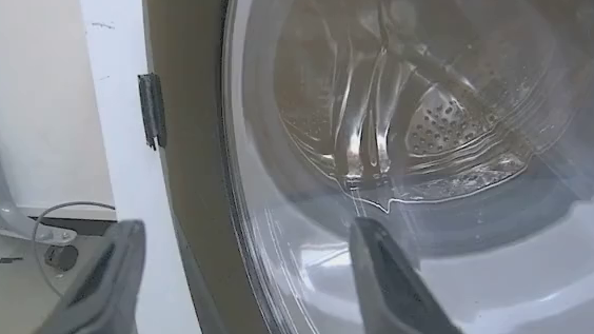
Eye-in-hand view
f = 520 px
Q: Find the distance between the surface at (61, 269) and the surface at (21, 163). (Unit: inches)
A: Around 10.2 in, point to point.
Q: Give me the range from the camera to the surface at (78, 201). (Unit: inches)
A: Estimated at 44.0 in.
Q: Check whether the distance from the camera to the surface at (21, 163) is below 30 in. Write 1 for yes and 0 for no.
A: 0
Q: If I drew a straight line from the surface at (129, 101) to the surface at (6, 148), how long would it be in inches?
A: 31.6 in or so.
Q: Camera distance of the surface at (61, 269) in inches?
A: Close to 40.6 in.
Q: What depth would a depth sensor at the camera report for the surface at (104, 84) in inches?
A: It's roughly 17.5 in from the lens.
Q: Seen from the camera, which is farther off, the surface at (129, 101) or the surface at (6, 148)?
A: The surface at (6, 148), by depth.
